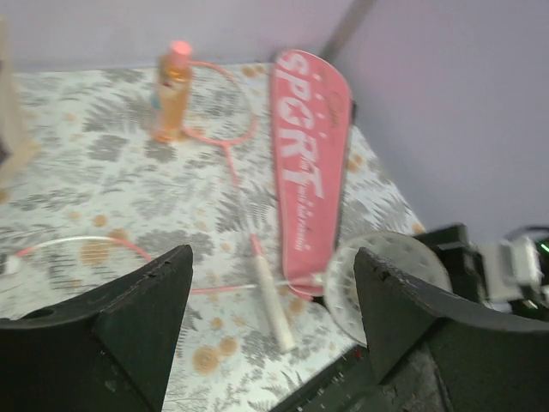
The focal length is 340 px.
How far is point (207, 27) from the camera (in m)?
0.72
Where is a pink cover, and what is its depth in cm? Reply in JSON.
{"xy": [310, 90], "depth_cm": 89.6}
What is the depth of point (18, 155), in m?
0.51
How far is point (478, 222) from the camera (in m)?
0.81
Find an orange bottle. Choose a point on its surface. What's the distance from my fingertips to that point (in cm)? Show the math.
Where the fingertips would meet: at (271, 252), depth ≈ 14.9 cm
Orange bottle: at (172, 92), depth ≈ 54.2 cm
Ahead = object depth − fingertip depth = 54.2 − 14.9 = 39.3 cm
Right of the fingertips ≈ -16.6 cm
Down from the fingertips ≈ -20.9 cm
Distance = √(ahead² + right² + down²) = √(39.3² + (-16.6)² + (-20.9)²) = 47.5 cm
